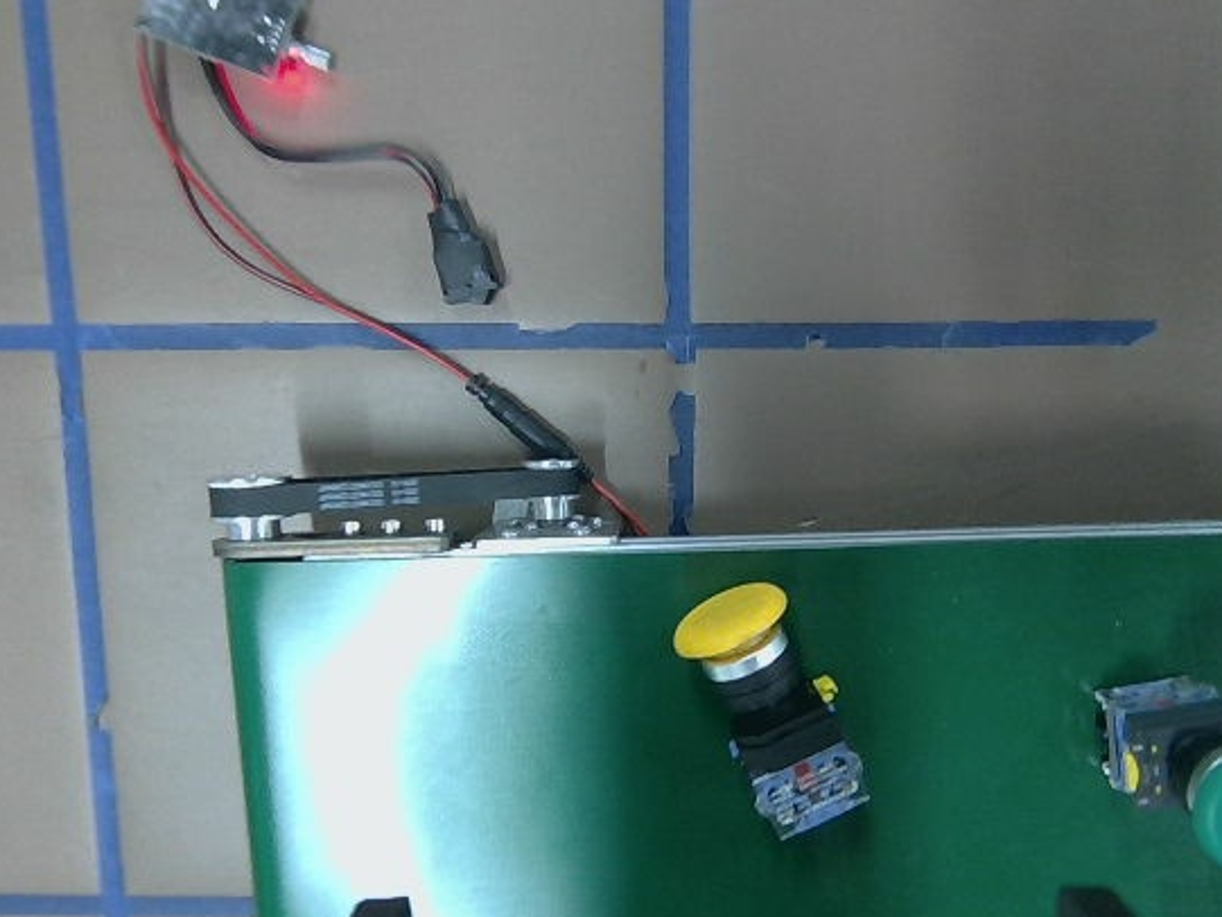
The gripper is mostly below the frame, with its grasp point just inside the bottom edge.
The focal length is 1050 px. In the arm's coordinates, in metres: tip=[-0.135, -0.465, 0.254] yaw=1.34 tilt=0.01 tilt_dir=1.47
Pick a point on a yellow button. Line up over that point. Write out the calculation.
Yellow button: pixel (732, 619)
Spot straight below the gripper: (681, 646)
Error right in the picture ≈ 0.017 m
Error up in the picture ≈ 0.009 m
Picture right, in the arm's axes = (cos(yaw), sin(yaw)) = (cos(1.34), sin(1.34)) = (0.229, 0.973)
Picture up, in the arm's axes = (-sin(yaw), cos(yaw)) = (-0.973, 0.229)
Move = error right × picture right + error up × picture up = 0.017 × (0.229, 0.973) + 0.009 × (-0.973, 0.229) = (-0.005, 0.019) m
Goal = tip + move = (-0.135, -0.465) + (-0.005, 0.019) = (-0.140, -0.446) m
Distance to move = √((-0.005)² + 0.019²) = 0.01965 m
Lined up before the move (within 0.02 m)? 0.01965 < 0.02, so yes
